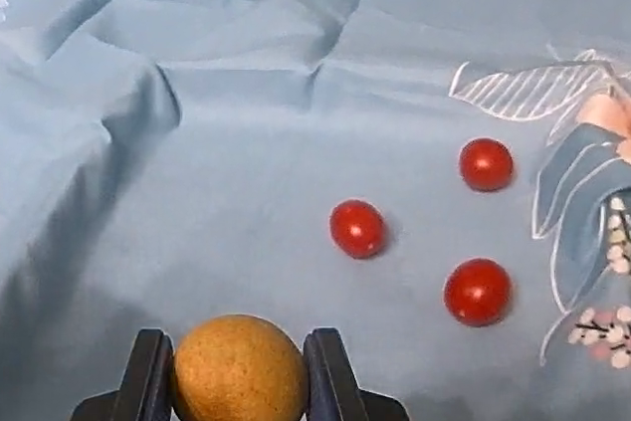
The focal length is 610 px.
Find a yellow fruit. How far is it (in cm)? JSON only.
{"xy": [239, 384], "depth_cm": 10.3}
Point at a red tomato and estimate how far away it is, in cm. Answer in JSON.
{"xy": [477, 290], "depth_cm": 24.2}
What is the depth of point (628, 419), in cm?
17.4
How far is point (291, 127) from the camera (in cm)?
36.9
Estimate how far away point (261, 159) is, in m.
0.36
